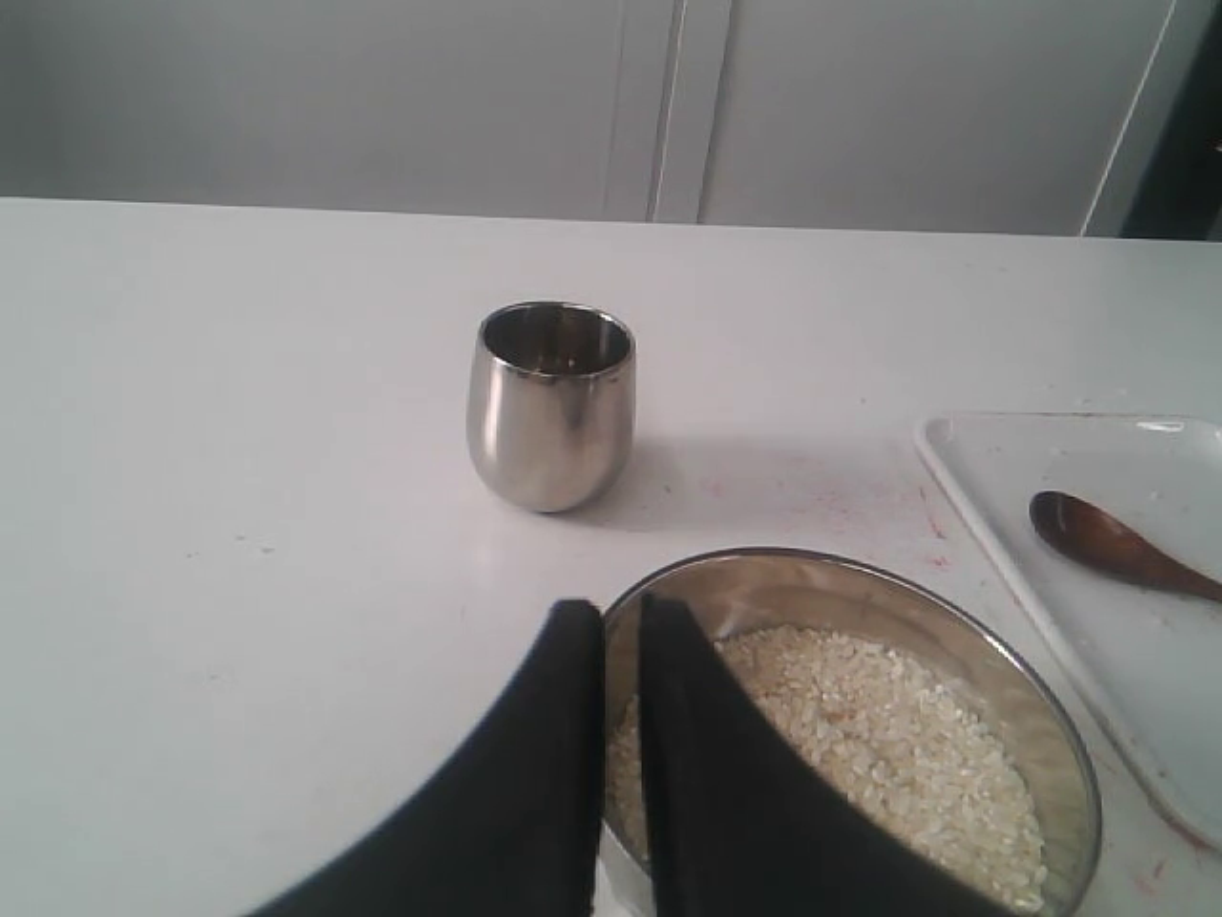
Before I pick it up, is the cup wider than 40 millimetres?
=> Yes.
Work out how far the spoon is from the camera's viewpoint. Measure in millimeters. No need to be exact. Write numbers in words.
=> Four hundred seventy millimetres.
